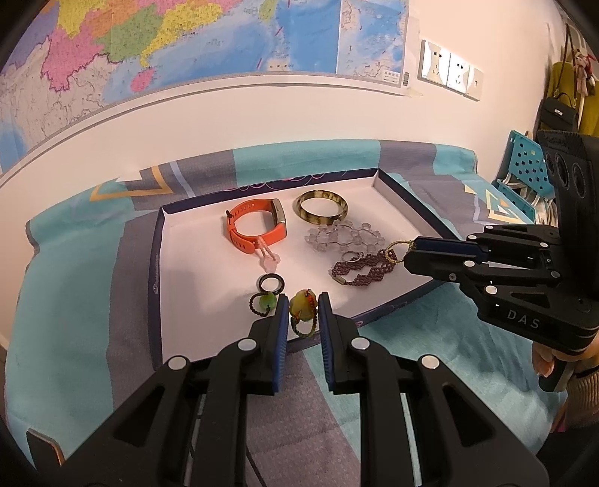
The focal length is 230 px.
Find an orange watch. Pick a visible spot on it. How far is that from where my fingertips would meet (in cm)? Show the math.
Where the fingertips would meet: at (301, 301), depth ≈ 13.1 cm
Orange watch: at (246, 244), depth ≈ 21.1 cm
Forward = object depth − fingertip depth = 21.1 − 13.1 = 8.0 cm
Right of the fingertips ≈ -5.1 cm
Down from the fingertips ≈ -3.2 cm
Straight-line distance = √(forward² + right² + down²) = √(8.0² + (-5.1)² + (-3.2)²) = 10.0 cm
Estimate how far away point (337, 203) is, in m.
0.29
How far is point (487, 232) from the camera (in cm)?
13.8
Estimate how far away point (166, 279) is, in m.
0.18
